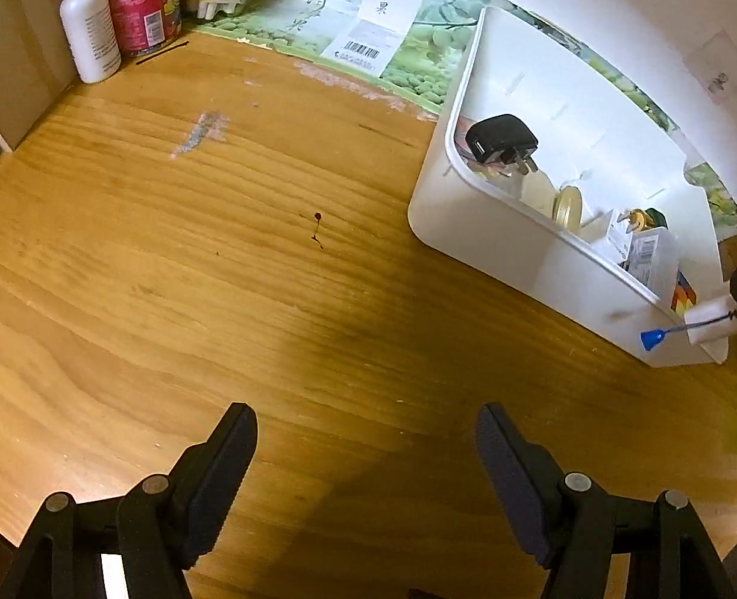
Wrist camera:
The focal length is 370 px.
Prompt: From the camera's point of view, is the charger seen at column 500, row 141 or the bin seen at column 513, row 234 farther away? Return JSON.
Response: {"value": "charger"}

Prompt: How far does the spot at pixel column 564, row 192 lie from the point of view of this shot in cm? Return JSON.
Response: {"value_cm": 25.4}

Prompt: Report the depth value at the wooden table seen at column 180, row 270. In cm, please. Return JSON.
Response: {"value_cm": 20.3}

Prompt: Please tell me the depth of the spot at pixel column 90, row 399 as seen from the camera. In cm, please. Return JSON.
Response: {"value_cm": 16.6}

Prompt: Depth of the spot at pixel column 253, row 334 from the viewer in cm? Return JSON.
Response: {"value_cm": 20.5}

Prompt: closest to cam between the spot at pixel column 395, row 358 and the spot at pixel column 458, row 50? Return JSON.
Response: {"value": "spot at pixel column 395, row 358"}

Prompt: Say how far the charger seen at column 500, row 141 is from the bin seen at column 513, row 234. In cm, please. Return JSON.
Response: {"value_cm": 9.8}

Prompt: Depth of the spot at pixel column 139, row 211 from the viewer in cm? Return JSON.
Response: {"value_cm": 20.5}

